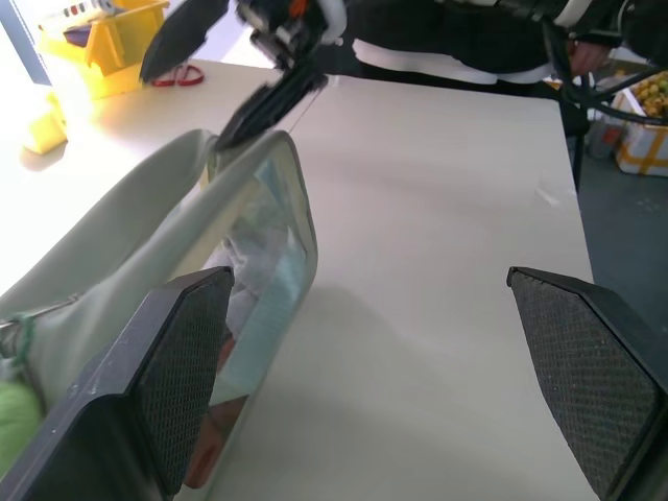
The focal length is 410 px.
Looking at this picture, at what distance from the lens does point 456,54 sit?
0.738 metres

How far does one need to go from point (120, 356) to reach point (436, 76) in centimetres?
83.9

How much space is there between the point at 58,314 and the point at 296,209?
0.159 m

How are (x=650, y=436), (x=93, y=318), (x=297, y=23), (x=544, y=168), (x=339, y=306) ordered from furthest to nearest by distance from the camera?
(x=544, y=168) → (x=339, y=306) → (x=297, y=23) → (x=93, y=318) → (x=650, y=436)

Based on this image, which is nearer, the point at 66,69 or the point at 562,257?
the point at 562,257

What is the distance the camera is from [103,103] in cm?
66.3

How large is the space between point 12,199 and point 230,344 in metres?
0.404

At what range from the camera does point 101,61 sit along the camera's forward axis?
61.4 cm

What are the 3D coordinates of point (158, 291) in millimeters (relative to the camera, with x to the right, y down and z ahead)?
(-34, 7, 79)

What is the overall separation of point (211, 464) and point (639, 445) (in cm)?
25.0

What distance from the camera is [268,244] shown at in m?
0.300

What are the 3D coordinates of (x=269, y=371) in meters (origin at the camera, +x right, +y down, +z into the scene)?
(-0.050, 0.088, 0.311)

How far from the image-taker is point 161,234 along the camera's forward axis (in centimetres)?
18.4

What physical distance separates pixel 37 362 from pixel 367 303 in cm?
24.8

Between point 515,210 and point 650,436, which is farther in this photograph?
point 515,210

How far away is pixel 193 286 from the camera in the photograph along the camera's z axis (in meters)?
0.080

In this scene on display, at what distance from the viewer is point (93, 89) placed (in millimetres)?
653

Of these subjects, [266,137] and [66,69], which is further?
[66,69]

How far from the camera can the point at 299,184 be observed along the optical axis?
10.76 inches

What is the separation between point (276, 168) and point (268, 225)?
0.052m

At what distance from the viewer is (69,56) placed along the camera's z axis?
60.9 centimetres

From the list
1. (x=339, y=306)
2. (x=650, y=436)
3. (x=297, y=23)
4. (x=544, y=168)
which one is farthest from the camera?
(x=544, y=168)

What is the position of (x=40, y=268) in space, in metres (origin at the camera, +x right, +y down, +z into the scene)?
(-0.144, 0.007, 0.197)
